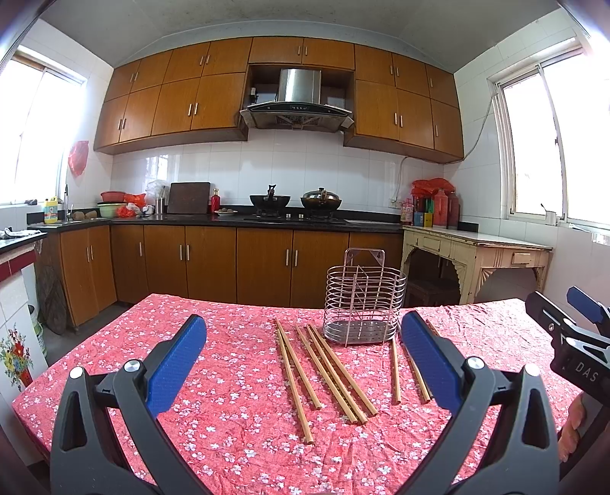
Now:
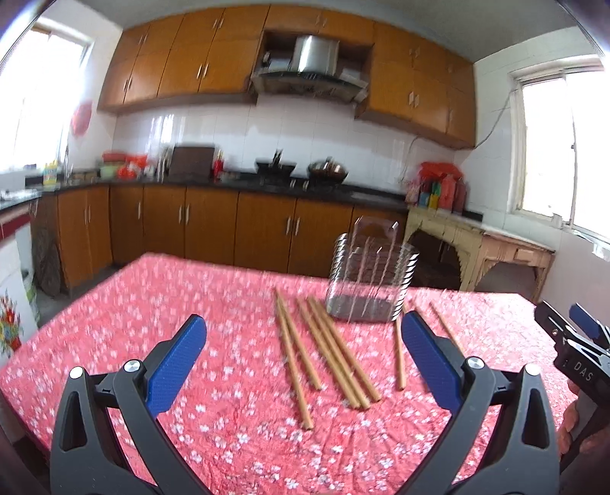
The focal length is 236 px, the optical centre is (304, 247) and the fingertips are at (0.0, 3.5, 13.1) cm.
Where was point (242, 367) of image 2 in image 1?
[247, 392]
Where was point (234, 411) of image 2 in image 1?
[241, 430]
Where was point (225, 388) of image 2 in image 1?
[232, 411]
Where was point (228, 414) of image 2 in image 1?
[236, 433]
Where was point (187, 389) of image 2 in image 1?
[197, 412]
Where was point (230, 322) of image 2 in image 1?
[234, 353]
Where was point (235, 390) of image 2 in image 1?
[241, 412]
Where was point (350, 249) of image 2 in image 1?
[343, 277]
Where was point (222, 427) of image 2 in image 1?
[231, 444]
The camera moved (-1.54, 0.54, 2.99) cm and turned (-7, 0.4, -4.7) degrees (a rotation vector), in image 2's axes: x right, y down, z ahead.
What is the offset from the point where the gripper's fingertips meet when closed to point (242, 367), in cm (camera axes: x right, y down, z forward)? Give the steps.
Same point in image 1: (247, 392)
Lens distortion: too large to triangulate
Depth by eye ≈ 25.2 cm
Right of the camera ≈ -7.5 cm
Down from the camera ≈ 14.6 cm
Offset = (right, down, depth) - fingertips = (-7.5, 14.6, 25.2) - (0.0, 3.5, 13.1) = (-7.5, 11.1, 12.1) cm
Between the fingers? no
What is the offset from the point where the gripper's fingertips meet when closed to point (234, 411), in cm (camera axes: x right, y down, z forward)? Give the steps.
Same point in image 1: (241, 430)
Lens distortion: too large to triangulate
Depth by eye ≈ 18.7 cm
Right of the camera ≈ -7.0 cm
Down from the camera ≈ 16.5 cm
Offset = (right, down, depth) - fingertips = (-7.0, 16.5, 18.7) - (0.0, 3.5, 13.1) = (-7.0, 13.0, 5.6) cm
Between the fingers? no
